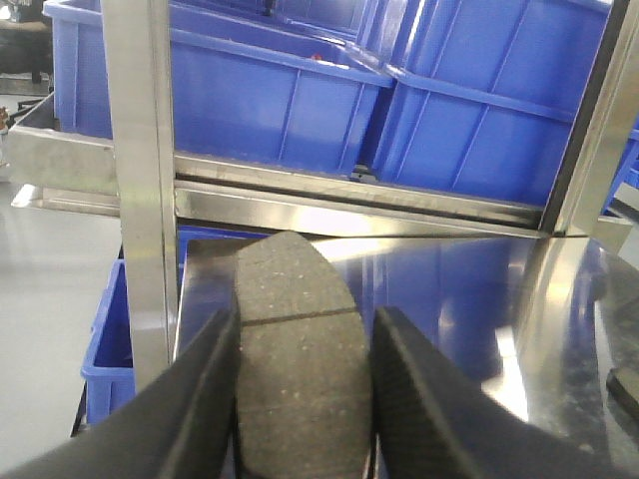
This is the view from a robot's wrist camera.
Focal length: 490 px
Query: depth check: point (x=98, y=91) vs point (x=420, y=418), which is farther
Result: point (x=98, y=91)
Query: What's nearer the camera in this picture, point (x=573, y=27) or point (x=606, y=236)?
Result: point (x=573, y=27)
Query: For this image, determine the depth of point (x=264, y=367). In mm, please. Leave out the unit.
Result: 102
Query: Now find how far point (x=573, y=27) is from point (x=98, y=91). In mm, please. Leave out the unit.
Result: 665
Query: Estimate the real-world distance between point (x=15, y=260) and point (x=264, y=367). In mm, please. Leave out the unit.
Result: 2293
